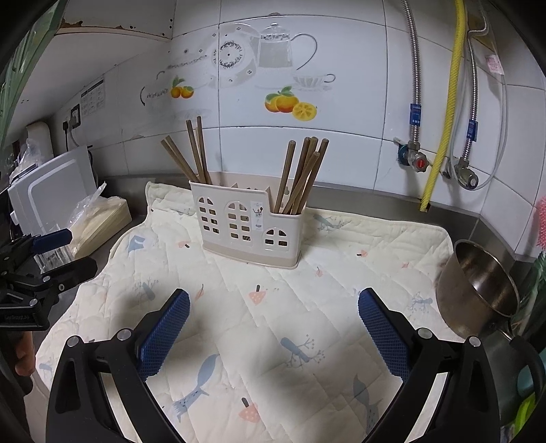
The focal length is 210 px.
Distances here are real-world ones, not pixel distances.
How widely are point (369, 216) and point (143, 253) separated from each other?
1.565ft

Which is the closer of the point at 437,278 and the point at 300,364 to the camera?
the point at 300,364

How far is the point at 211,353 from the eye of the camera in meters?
0.225

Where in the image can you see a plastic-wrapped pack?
(102, 222)

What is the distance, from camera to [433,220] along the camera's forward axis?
0.363m

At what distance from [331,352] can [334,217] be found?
10.33 inches

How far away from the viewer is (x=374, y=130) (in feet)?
1.087

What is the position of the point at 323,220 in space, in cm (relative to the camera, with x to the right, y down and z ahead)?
(10.3, -2.2, 41.6)

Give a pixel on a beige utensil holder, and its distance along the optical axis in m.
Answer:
[249, 224], 0.332 m

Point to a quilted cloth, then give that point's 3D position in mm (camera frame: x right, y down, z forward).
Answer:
(273, 307), at (1, 110, 293)

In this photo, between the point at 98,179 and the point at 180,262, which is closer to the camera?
the point at 180,262

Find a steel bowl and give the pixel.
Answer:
(477,286)

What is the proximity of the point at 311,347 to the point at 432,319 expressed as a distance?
8.40 inches

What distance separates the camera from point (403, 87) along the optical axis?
0.265 metres

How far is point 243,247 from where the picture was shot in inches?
14.25

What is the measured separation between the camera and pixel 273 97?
13.40 inches

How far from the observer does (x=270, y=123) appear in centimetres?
37.2

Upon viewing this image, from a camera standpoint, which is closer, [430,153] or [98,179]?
[430,153]

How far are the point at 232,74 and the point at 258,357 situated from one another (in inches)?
19.01

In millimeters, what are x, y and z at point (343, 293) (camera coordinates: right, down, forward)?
(113, 99, 315)

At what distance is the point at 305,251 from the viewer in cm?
40.2
